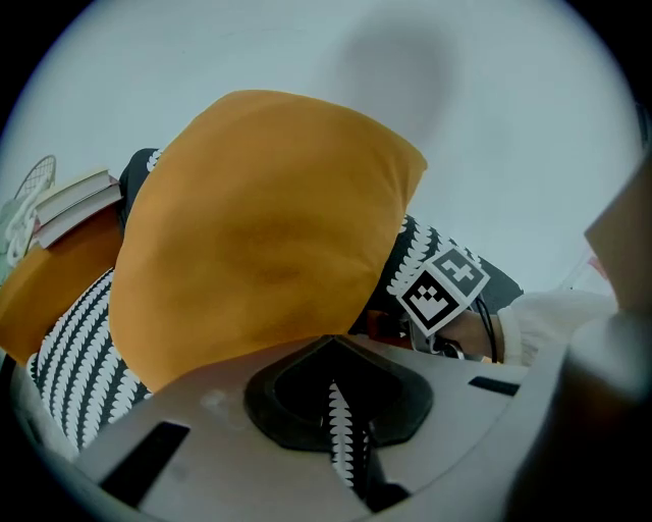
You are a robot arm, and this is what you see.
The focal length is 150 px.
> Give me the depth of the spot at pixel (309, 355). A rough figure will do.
3 in
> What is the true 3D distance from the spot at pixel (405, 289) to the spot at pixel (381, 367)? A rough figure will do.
5 in
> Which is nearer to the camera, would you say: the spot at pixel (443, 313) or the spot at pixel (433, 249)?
The spot at pixel (443, 313)
